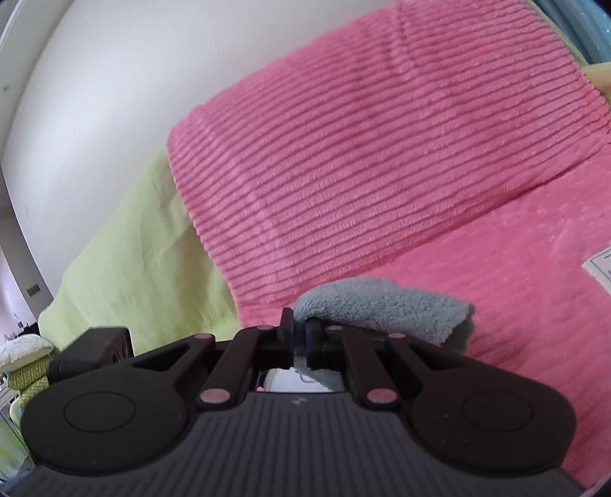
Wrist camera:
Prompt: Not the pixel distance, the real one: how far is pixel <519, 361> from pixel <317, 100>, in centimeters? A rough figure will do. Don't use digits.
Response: Forty-five centimetres

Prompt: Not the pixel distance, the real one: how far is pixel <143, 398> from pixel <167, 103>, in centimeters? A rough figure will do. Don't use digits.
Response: Eighty-two centimetres

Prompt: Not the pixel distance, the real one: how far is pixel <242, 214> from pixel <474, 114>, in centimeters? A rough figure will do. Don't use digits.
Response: Forty-four centimetres

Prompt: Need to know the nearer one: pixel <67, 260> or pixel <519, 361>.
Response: Pixel <519, 361>

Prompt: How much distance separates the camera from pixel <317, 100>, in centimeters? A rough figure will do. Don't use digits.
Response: Forty-three centimetres

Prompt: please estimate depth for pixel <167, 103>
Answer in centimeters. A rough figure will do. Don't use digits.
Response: Sixty-five centimetres

